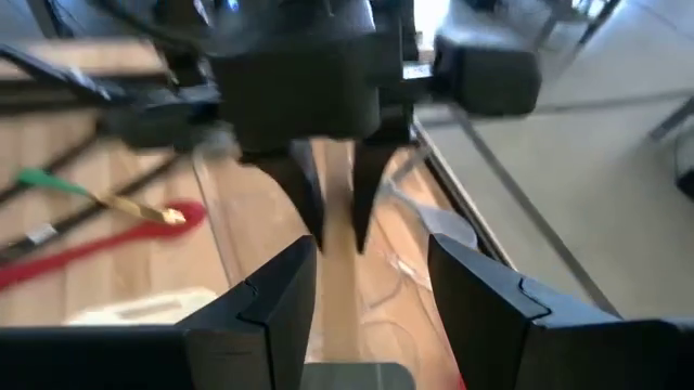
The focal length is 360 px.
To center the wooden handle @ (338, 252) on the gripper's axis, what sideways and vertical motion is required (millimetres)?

14 left / 41 down

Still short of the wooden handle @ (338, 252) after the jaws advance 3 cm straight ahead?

yes

